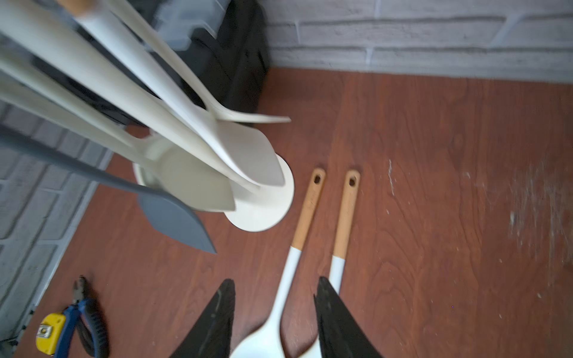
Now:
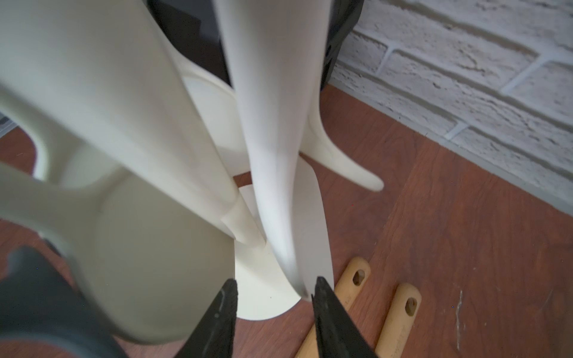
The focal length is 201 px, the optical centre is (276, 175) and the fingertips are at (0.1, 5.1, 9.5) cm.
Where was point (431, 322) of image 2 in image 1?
[373, 187]
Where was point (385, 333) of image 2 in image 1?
[342, 203]
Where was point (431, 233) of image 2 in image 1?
[363, 133]
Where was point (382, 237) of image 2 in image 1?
[332, 150]
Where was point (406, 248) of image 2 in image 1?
[348, 150]
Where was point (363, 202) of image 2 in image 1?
[313, 134]
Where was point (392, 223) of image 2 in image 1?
[336, 139]
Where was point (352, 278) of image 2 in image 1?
[313, 181]
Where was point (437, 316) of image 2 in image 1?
[377, 182]
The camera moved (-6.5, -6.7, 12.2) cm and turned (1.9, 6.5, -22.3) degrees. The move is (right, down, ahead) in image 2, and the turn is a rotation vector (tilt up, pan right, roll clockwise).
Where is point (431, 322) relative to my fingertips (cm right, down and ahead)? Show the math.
Match in image 1: (373, 187)
Lens distortion: small, but non-square pixels can throw off triangulation
Depth by eye: about 21.1 cm
Right of the camera: about 16.3 cm
Down from the camera: about 14.4 cm
Offset = (right, down, depth) - fingertips = (16.3, 14.4, 21.1) - (0.1, 5.1, 9.5) = (16.2, 9.3, 11.6) cm
If I closed now, would that point be between the fingertips? no
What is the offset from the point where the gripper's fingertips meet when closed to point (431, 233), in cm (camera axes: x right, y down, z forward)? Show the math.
Match in image 1: (363, 133)
Lens distortion: small
Without the rotation = (363, 133) rotated by (-1.9, -6.5, 22.3) degrees = (345, 172)
Shift in x = 345 - 431 = -86 px
Pixels from centre = 345 - 276 = 69 px
Depth = (focal length * move right - pixels from centre * move ahead) / shift = (201 * (-6.5) - 69 * 12.2) / (-86) = (-1306.5 - 841.8) / (-86) = -2148.3 / (-86) = 25.0 cm
Right of the camera: about 19.3 cm
Down from the camera: about 6.7 cm
Offset = (right, down, depth) - fingertips = (19.3, 6.7, 25.0) - (0.1, 5.1, 9.5) = (19.2, 1.6, 15.5) cm
If I closed now, would that point be between the fingertips? no
